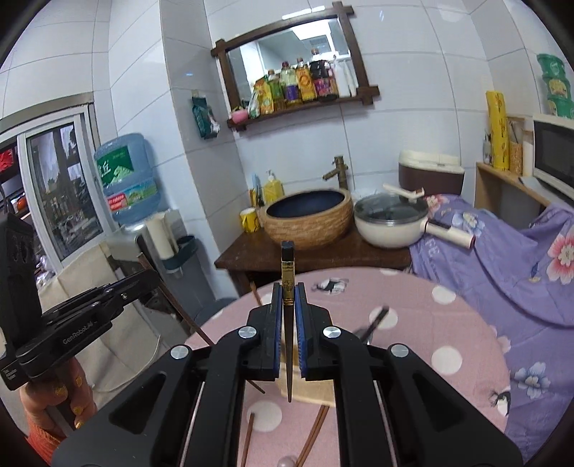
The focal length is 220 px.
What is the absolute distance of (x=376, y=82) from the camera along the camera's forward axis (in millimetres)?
796

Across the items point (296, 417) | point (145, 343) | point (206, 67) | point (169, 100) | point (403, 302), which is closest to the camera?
point (296, 417)

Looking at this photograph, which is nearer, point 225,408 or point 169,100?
point 225,408

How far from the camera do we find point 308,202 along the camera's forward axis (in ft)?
3.47

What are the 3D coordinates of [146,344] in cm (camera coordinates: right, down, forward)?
(-81.4, 65.6, 97.3)

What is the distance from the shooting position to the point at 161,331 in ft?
3.39

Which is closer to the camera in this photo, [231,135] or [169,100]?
[169,100]

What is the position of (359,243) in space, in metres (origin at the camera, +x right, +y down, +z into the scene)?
(0.275, 0.044, 0.803)

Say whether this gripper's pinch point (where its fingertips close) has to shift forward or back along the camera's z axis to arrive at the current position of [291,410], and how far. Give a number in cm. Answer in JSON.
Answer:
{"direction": "forward", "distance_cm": 18.3}

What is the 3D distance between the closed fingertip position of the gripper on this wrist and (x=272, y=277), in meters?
0.94

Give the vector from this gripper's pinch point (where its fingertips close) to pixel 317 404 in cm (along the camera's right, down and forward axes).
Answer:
(5.6, 28.4, 18.6)

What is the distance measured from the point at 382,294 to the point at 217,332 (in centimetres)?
46.1

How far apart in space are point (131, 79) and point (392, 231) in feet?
4.46

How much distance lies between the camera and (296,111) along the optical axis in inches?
38.55

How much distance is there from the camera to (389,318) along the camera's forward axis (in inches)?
18.06

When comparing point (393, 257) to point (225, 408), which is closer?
point (225, 408)

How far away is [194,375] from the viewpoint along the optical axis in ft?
0.20

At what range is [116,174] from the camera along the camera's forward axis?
26.91 inches

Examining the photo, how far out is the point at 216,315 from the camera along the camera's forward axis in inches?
24.10

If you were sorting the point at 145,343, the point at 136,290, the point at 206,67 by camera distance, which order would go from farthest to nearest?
the point at 145,343, the point at 206,67, the point at 136,290

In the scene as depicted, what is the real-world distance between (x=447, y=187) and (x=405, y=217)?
0.977 ft

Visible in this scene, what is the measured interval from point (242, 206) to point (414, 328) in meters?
1.01

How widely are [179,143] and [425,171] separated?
3.270 feet

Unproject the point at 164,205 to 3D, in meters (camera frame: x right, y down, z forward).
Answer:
(-0.594, -0.129, 0.956)

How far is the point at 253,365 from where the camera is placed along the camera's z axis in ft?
0.21

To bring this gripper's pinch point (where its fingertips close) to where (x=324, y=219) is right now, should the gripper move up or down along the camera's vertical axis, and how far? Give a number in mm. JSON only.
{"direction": "up", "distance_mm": 80}

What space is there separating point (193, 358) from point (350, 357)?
2.18 inches
